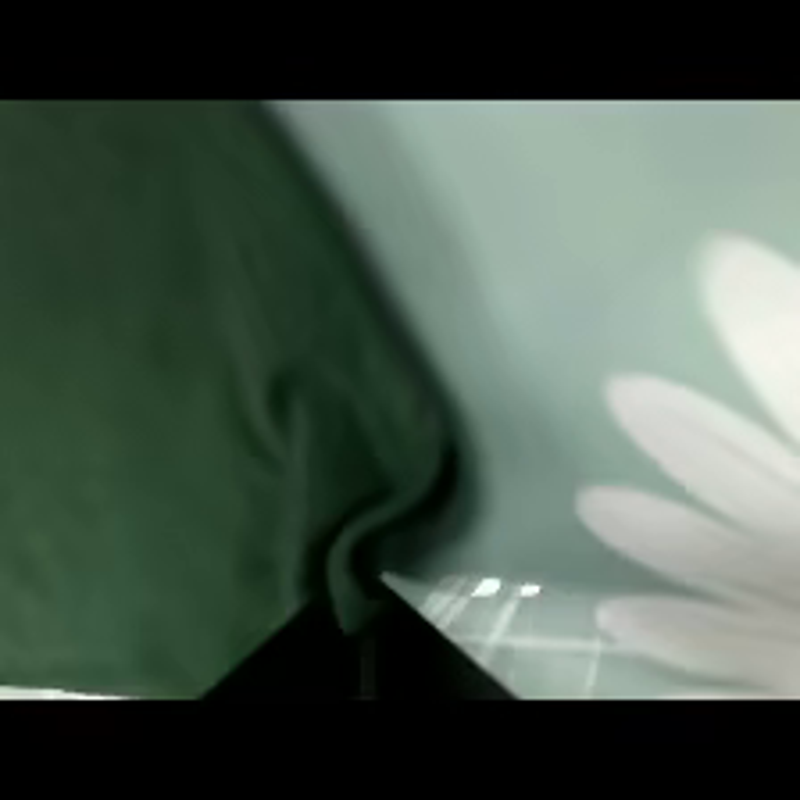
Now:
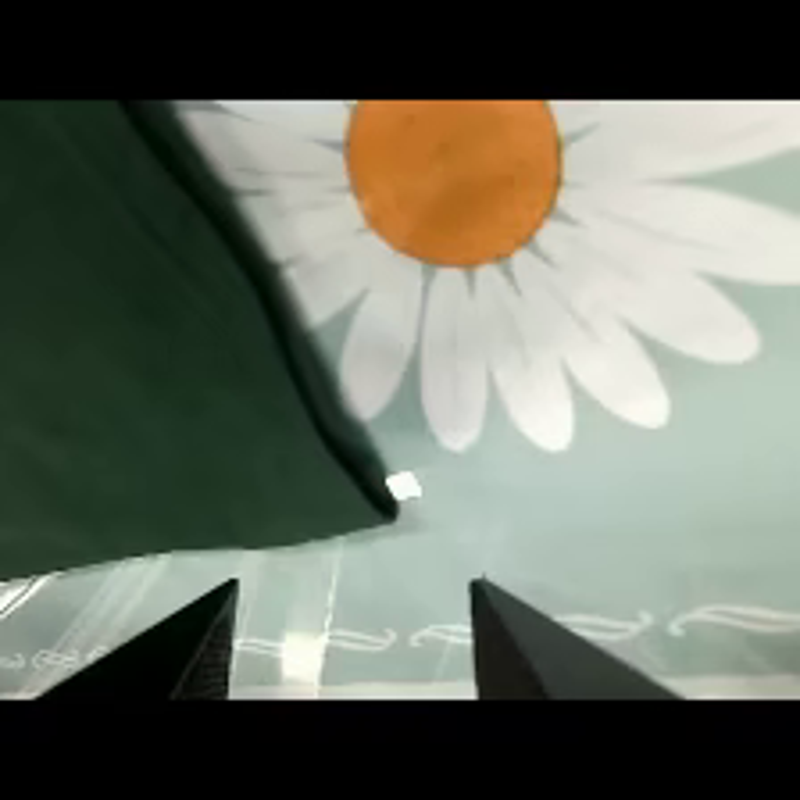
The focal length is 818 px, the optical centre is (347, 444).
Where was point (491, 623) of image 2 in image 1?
on the gripper
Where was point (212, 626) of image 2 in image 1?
on the gripper
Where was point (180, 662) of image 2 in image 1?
on the gripper
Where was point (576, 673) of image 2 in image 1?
on the gripper
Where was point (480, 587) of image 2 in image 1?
on the gripper
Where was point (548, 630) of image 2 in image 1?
on the gripper
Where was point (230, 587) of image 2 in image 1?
on the gripper
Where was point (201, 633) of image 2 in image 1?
on the gripper
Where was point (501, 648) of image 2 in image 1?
on the gripper
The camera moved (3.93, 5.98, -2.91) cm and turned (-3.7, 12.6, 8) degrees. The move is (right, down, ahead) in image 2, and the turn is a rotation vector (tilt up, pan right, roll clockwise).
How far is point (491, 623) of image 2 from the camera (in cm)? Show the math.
In image 1: it moves with the camera, so can't triangulate
Depth ~ 17.7 cm
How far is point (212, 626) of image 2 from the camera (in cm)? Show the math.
In image 1: it moves with the camera, so can't triangulate
Depth ~ 16.6 cm
